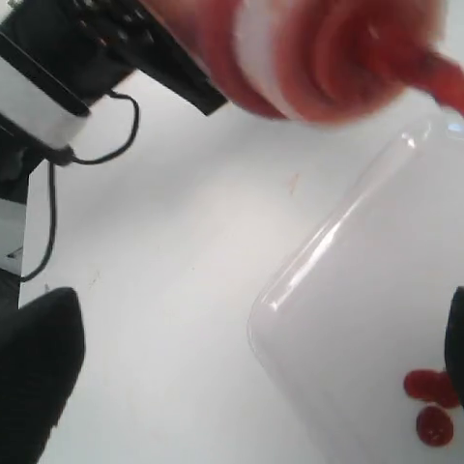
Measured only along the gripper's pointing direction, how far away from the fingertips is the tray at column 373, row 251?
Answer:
0.166 m
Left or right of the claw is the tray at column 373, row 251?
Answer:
Right
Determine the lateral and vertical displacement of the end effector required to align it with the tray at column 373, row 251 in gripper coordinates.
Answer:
Right: 0.073 m and down: 0.052 m
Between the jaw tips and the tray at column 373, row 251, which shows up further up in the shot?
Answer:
The tray at column 373, row 251
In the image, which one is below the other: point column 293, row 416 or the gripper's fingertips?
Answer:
Point column 293, row 416
